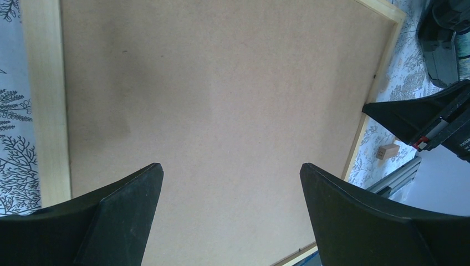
Is the fern-print cloth located at (20, 196) at a distance of less than 30 centimeters from the tips of the gripper fingers? -> yes
